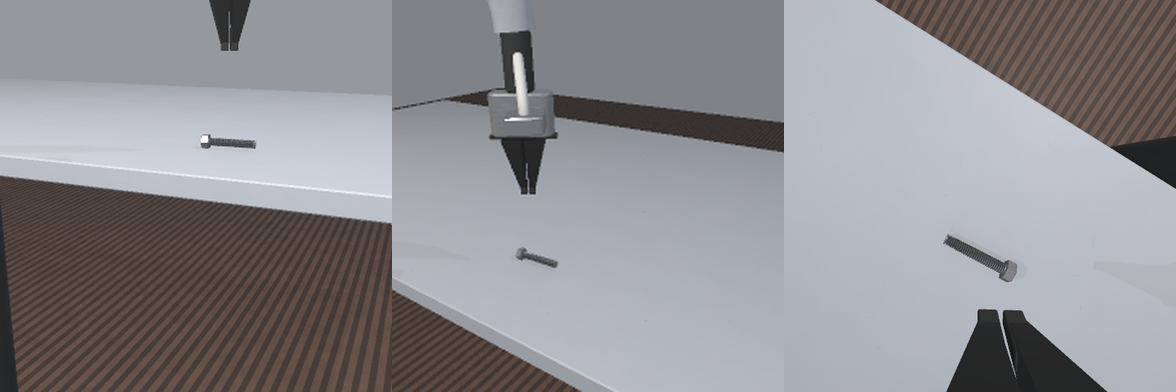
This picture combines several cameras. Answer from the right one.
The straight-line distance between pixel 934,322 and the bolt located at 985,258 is 9cm.
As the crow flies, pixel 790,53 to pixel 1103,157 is 33cm.
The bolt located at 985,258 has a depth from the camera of 24cm.
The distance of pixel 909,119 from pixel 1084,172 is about 18cm.
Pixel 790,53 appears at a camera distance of 23cm.
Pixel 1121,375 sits 28cm from the camera.
